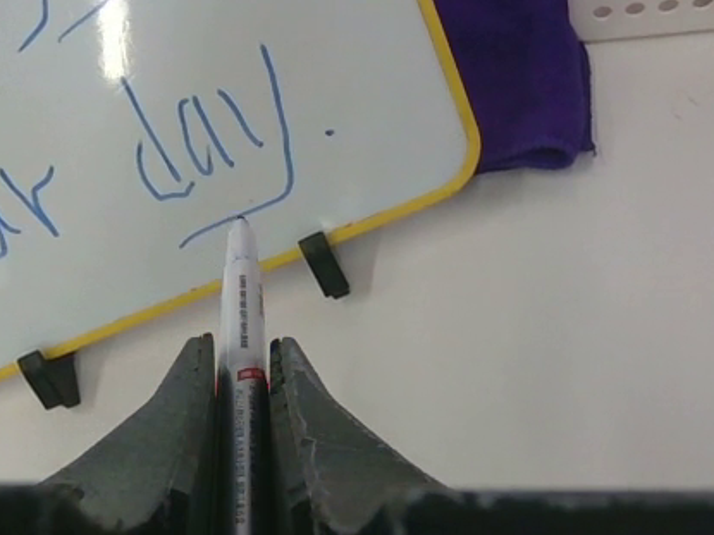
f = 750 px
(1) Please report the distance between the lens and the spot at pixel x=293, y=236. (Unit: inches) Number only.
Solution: 14.0
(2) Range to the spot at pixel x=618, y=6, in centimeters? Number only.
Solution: 39.0
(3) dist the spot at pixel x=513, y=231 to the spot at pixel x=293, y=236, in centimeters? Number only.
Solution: 10.6
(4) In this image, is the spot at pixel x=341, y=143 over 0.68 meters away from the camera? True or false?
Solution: False
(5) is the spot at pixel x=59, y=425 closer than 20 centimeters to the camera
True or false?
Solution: False
